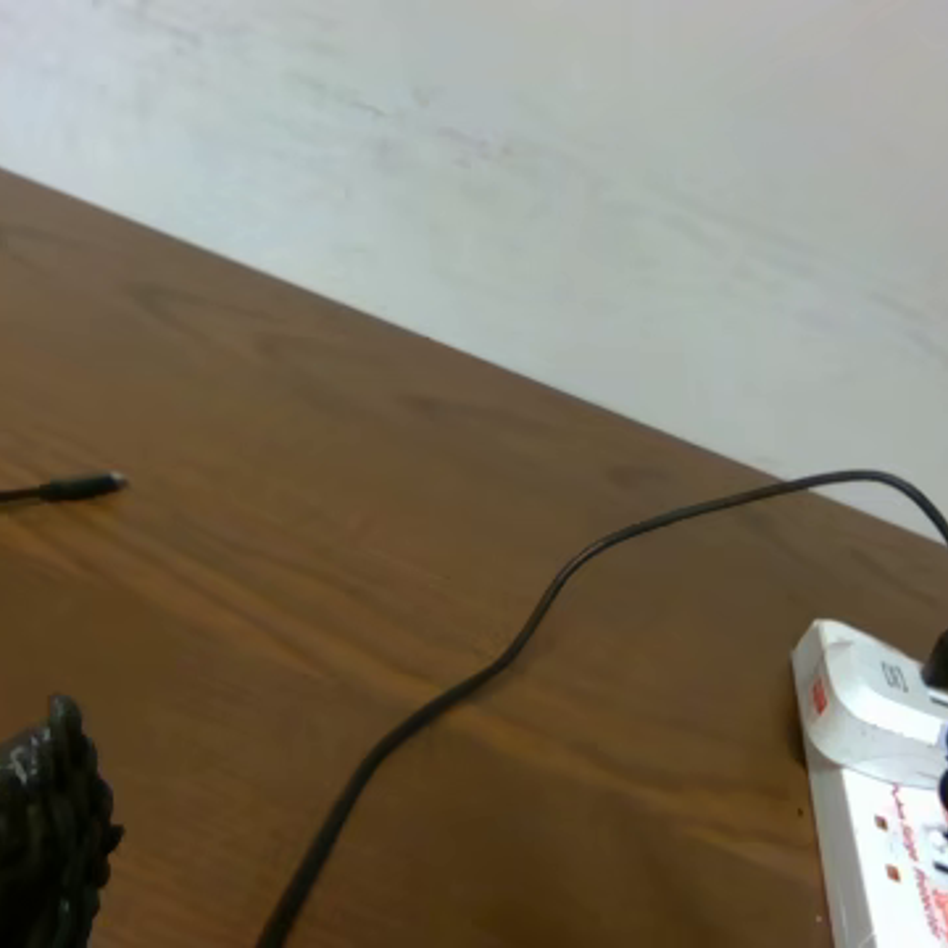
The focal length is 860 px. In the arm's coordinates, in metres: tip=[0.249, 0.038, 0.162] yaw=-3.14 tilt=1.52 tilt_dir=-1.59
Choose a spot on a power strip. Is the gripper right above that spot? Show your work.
Power strip: pixel (872, 720)
Where the gripper would land: below the image
Gap right in the image ≈ 0.180 m
Gap up in the image ≈ 0.175 m
Image right, in the arm's axes = (cos(yaw), sin(yaw)) = (cos(-3.14), sin(-3.14)) = (-1.000, -0.002)
Image up, in the arm's axes = (-sin(yaw), cos(yaw)) = (0.002, -1.000)
Move = gap right · image right + gap up · image up = 0.180 · (-1.000, -0.002) + 0.175 · (0.002, -1.000) = (-0.180, -0.175) m
Goal = tip + move = (0.249, 0.038) + (-0.180, -0.175) = (0.069, -0.137) m
Distance to move = √((-0.180)² + (-0.175)²) = 0.251 m
Lined up (within 0.02 m)? 0.251 ≥ 0.02, so no
